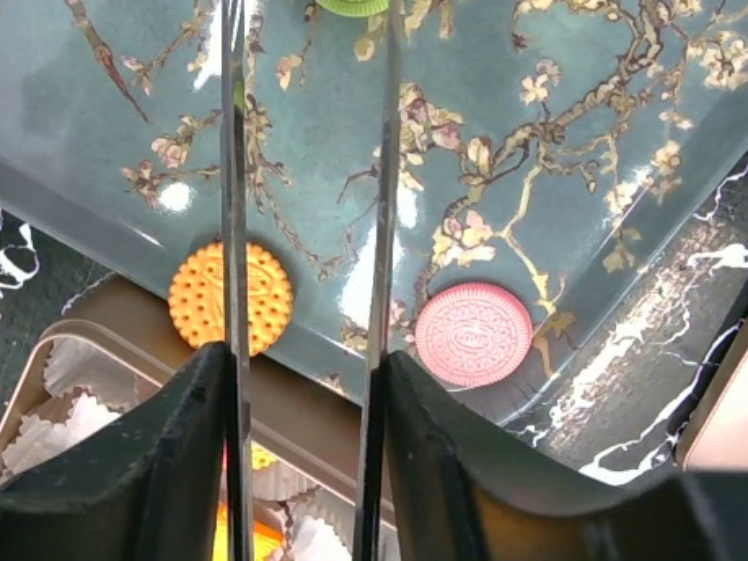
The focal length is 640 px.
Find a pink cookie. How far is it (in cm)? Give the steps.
Location: (473, 333)
Edges: (435, 296), (511, 372)
Size in pixels = sqrt((511 - 435)^2 + (372 - 296)^2) = 107 px
Physical size ≈ 4.4 cm
Distance = focal length * physical size / size in pixels = 640 * 4.4 / 107 = 26.3 cm
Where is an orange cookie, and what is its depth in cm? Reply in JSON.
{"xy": [198, 286], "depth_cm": 25.0}
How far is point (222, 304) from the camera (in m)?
0.249
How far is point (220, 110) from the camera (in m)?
0.244
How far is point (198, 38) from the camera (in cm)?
23.5
